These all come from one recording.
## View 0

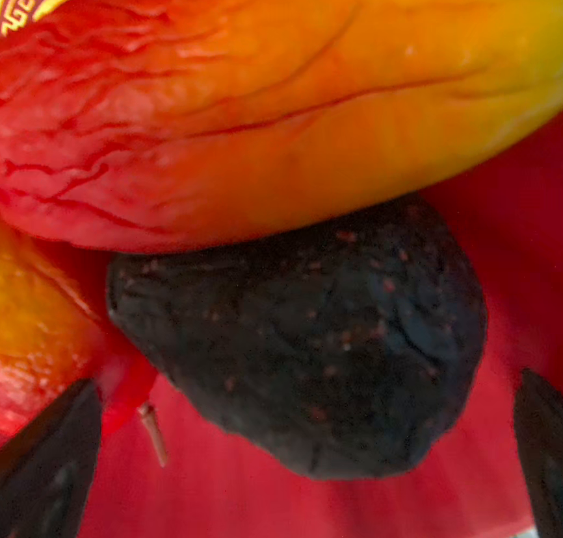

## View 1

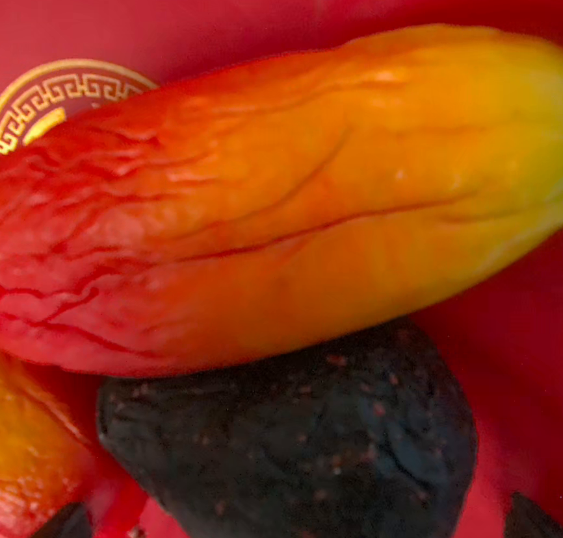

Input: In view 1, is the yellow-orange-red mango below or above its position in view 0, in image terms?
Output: Below
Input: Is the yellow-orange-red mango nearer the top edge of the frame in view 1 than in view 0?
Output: No
